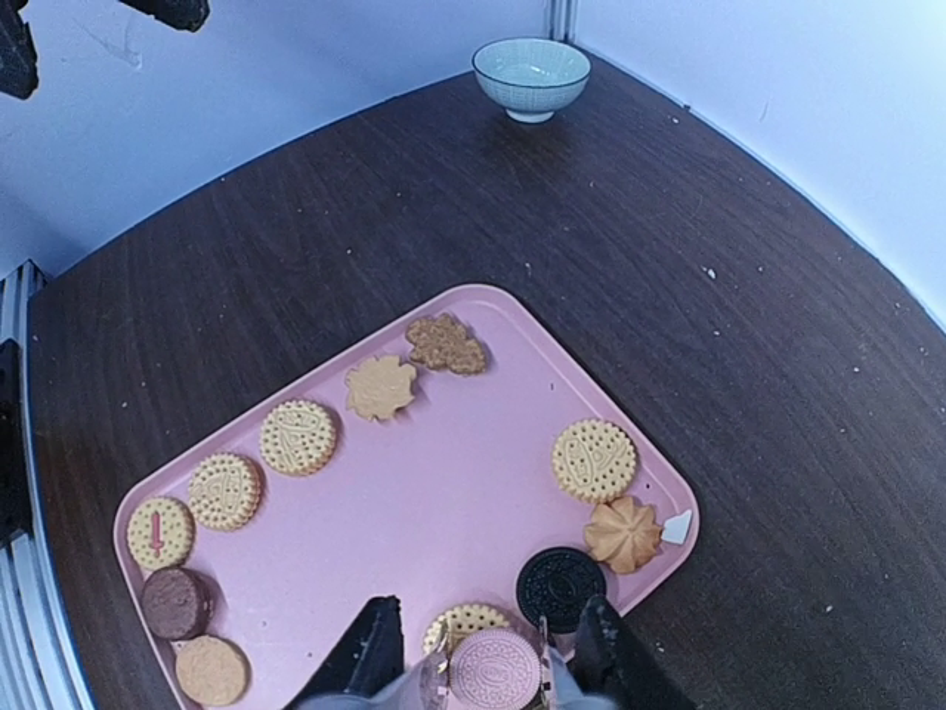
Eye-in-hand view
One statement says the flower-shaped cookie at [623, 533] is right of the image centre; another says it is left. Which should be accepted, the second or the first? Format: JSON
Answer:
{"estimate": "the first"}
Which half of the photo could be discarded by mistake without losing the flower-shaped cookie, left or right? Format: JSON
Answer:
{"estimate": "left"}
